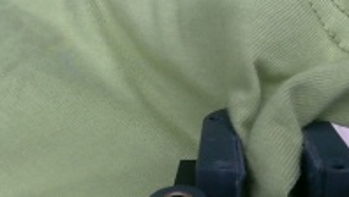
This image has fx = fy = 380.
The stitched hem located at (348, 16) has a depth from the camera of 3.4 in.
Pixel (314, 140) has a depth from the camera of 3.1 in.
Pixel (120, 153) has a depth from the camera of 6.7 in.
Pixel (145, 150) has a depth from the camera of 6.6 in.
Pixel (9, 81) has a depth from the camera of 7.0 in.
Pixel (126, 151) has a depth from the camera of 6.6 in.
